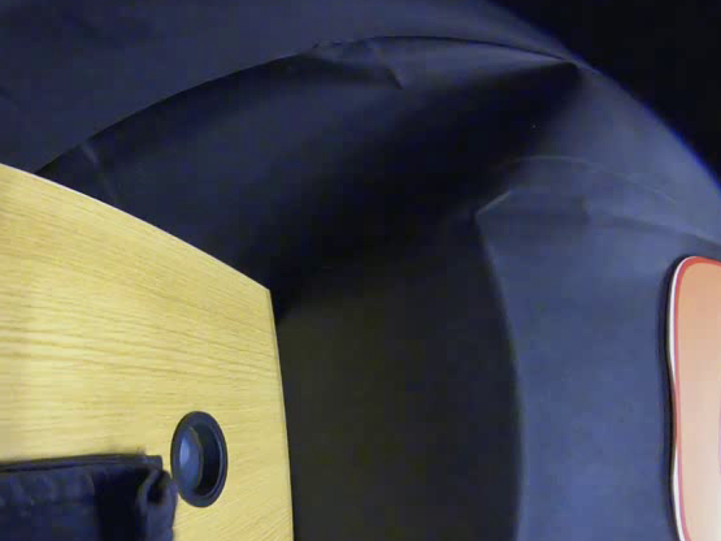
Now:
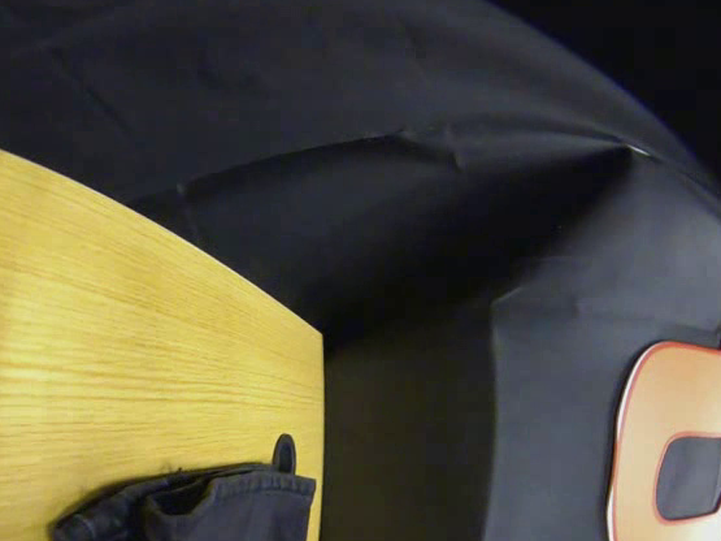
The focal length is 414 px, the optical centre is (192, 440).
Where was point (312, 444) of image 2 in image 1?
[270, 425]
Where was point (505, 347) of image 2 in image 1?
[508, 268]
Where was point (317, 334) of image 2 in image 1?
[263, 290]
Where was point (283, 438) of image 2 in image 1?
[197, 420]
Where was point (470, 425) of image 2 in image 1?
[481, 378]
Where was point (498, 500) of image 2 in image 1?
[531, 479]
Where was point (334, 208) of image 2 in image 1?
[264, 141]
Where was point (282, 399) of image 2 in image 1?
[204, 364]
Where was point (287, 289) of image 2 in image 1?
[222, 241]
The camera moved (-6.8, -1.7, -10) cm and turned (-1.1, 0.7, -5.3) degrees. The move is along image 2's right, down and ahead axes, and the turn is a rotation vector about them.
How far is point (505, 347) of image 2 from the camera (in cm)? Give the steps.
Same point in image 1: (508, 268)
Lens distortion: too large to triangulate
Depth ≈ 29.6 cm
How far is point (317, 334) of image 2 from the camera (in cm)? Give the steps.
Same point in image 1: (263, 290)
Lens distortion: too large to triangulate
Depth ≈ 44.5 cm
